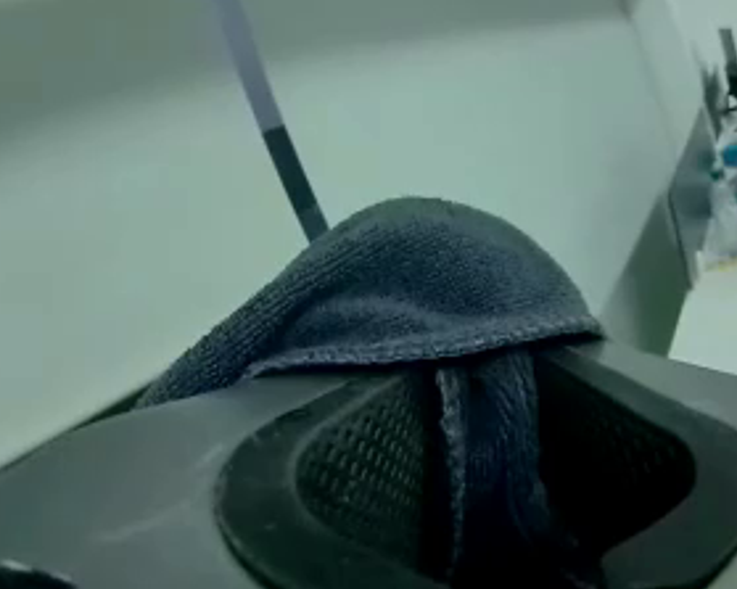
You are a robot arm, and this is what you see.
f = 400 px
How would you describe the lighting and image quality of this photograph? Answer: Dim, greenish and slightly blurry
camera to the cloth at 384,289 distance pls
Report lengths in m. Number only. Answer: 0.104
At what distance from the camera does the spot at 450,286 appear? Report lengths in m. Number only. Answer: 0.101
Judging from the image, how far is the spot at 674,117 from the spot at 289,33? Report lengths in m. Number only. Answer: 1.814
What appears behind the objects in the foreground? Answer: A plain, pale surface with a greenish tint fills most of the background.
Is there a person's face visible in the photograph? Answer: No, there is no face visible in the photograph.
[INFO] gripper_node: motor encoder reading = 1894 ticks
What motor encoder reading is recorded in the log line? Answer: The recorded motor encoder reading is 1894 ticks.
Between the spot at 117,143 and the cloth at 384,289, what's the distance? Report lengths in m. Number only. Answer: 0.446
